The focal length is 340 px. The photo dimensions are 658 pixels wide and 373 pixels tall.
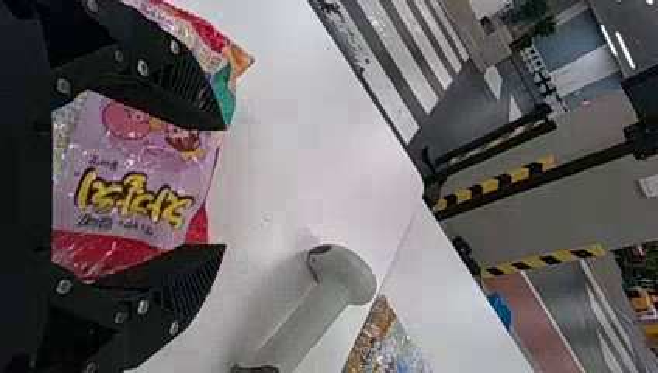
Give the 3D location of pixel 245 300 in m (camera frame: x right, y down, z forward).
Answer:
(-0.081, 0.107, 0.310)

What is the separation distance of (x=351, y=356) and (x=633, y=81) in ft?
4.784

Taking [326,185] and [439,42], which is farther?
[439,42]

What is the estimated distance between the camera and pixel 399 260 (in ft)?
1.928

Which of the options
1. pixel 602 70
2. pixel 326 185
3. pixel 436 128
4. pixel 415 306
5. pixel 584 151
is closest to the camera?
pixel 326 185

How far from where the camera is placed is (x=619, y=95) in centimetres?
221.7

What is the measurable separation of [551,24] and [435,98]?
12.022 metres

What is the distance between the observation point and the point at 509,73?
8.992 meters

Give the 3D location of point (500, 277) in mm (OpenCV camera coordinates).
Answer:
(1278, 711, 2580)

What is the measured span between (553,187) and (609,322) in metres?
5.514

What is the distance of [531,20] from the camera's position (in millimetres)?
12362

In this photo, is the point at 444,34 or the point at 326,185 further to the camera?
the point at 444,34

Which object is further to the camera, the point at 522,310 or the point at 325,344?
the point at 522,310

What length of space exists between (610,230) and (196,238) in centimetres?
251.6

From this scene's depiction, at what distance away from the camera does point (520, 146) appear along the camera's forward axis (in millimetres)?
2389

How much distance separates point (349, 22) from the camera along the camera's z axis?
262.5cm

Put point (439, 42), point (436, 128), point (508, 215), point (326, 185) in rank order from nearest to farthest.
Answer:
point (326, 185) → point (508, 215) → point (436, 128) → point (439, 42)

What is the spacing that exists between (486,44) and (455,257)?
6.359 m

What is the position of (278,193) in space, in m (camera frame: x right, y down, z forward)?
(-0.064, 0.010, 0.387)

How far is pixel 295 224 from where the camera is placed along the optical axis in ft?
1.275

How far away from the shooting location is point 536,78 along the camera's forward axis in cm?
1286.3

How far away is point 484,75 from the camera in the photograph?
20.095ft

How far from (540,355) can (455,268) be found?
9.958 ft
